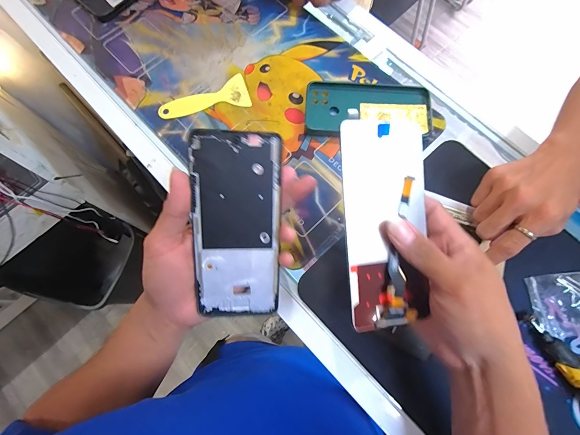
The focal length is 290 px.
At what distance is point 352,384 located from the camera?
315mm

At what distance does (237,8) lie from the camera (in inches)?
18.56

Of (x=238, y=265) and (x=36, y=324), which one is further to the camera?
(x=36, y=324)

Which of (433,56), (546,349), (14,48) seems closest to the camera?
(546,349)

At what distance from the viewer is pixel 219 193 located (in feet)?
0.817

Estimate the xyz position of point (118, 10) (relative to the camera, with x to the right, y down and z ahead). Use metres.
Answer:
(-0.262, -0.314, 0.468)

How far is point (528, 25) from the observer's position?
1762mm

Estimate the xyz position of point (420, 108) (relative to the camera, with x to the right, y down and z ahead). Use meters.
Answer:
(0.176, -0.145, 0.398)

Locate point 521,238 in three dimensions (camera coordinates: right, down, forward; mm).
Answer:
(230, 21, 286)

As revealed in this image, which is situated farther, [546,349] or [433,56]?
[433,56]

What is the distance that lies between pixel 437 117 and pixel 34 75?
118.8cm

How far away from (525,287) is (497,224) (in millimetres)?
97

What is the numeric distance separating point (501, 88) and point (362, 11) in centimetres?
152.1

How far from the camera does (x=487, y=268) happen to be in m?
0.216

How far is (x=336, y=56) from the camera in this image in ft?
1.438

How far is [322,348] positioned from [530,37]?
7.594 ft

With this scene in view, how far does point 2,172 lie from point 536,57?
7.994ft

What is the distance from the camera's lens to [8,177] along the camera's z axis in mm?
688

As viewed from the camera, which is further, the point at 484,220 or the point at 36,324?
the point at 36,324

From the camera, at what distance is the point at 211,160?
242 mm

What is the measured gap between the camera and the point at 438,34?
5.461 feet

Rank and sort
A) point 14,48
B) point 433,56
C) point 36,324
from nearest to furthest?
point 14,48 < point 36,324 < point 433,56

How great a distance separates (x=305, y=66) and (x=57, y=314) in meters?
1.636
